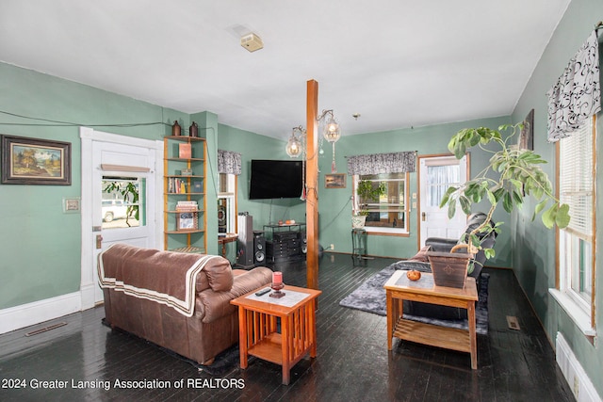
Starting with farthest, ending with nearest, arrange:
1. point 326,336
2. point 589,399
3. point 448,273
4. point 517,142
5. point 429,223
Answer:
point 429,223, point 517,142, point 326,336, point 448,273, point 589,399

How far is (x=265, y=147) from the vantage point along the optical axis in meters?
6.58

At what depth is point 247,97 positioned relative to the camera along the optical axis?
4148 millimetres

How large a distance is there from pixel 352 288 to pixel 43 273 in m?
3.71

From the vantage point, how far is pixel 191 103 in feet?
14.3

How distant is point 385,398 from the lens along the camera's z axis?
1938 mm

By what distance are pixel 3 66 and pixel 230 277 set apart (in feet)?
10.5

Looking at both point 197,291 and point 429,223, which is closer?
point 197,291

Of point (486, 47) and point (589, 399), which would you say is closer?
point (589, 399)

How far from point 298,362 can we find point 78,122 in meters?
3.64

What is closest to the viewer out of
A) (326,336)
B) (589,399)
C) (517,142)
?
(589,399)

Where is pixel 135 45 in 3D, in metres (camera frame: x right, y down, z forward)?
(-1.53, -1.43, 2.73)

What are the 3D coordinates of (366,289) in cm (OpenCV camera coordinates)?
(90, 123, 413)

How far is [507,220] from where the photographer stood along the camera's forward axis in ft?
17.1

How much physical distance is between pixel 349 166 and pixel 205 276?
15.8 feet

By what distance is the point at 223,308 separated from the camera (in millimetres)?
2322

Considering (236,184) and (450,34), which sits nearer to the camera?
(450,34)

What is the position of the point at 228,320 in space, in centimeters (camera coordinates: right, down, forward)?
(-60, 99, 246)

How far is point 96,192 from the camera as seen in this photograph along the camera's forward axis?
12.3ft

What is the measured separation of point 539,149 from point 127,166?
4.88 m

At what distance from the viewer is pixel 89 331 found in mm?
2945

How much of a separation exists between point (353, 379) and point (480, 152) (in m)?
4.86

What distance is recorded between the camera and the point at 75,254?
355cm
